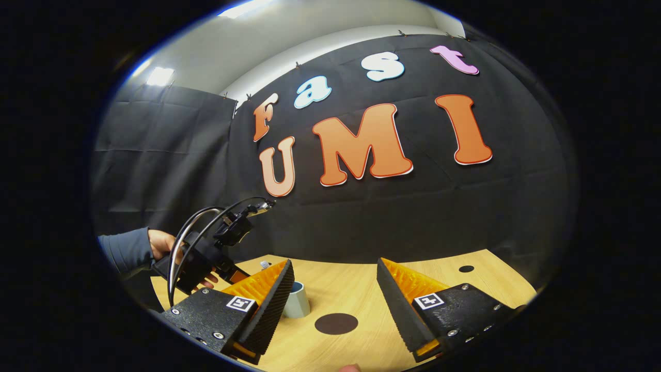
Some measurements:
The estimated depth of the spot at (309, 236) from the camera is 28.9 in.
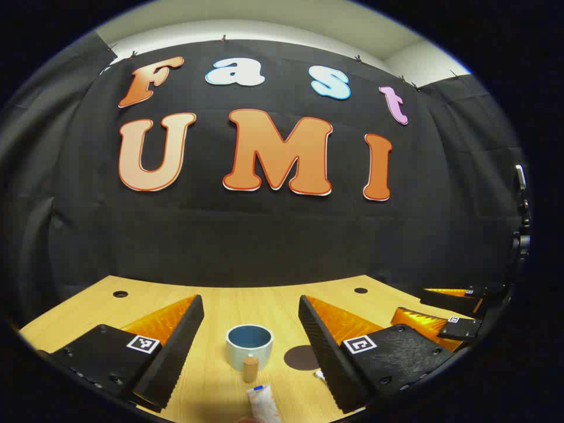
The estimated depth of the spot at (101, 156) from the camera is 19.1 in.
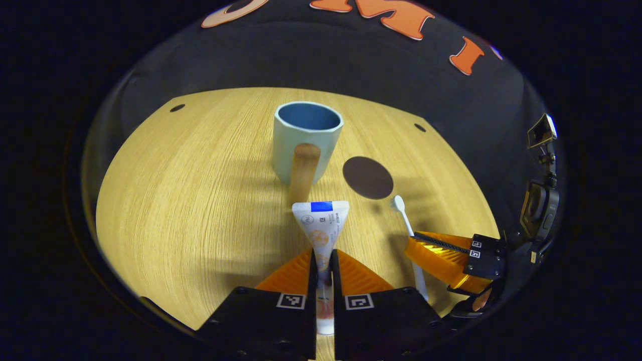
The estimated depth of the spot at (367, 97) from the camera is 19.6 in.
